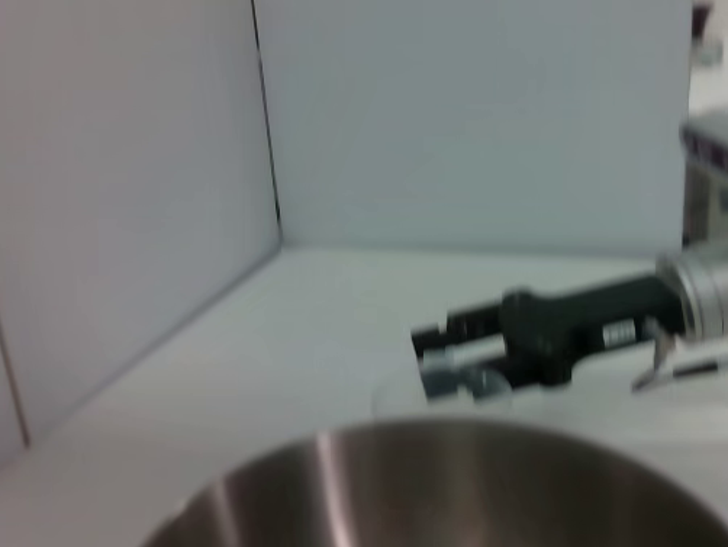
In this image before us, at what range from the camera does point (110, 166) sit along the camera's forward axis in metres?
0.656

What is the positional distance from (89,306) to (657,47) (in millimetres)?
511

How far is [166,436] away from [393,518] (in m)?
0.231

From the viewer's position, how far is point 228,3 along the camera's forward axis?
81.0cm

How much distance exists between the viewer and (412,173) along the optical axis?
86.6 centimetres

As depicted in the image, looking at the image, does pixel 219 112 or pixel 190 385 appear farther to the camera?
pixel 219 112

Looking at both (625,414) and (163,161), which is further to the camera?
(163,161)

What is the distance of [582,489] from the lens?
15.08 inches

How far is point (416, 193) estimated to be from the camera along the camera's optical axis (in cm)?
87.3

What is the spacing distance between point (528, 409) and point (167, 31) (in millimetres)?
415

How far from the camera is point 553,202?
2.730 feet

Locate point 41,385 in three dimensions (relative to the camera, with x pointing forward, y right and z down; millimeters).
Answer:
(601, -217, 75)

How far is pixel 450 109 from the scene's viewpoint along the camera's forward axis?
831mm

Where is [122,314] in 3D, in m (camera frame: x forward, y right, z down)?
(0.680, -0.185, 0.031)

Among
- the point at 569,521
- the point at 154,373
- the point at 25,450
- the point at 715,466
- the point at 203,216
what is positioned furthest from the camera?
the point at 203,216

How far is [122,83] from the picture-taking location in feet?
2.180

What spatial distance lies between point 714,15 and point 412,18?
2.039 meters

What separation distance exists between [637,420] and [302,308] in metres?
0.318

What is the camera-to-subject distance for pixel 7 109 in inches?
21.96

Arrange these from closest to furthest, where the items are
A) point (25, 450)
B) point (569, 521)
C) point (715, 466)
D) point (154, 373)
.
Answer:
point (569, 521), point (715, 466), point (25, 450), point (154, 373)

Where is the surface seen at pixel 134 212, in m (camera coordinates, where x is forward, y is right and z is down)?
(0.684, -0.177, -0.047)

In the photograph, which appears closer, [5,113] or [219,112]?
[5,113]

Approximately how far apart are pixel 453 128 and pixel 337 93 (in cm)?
12.0
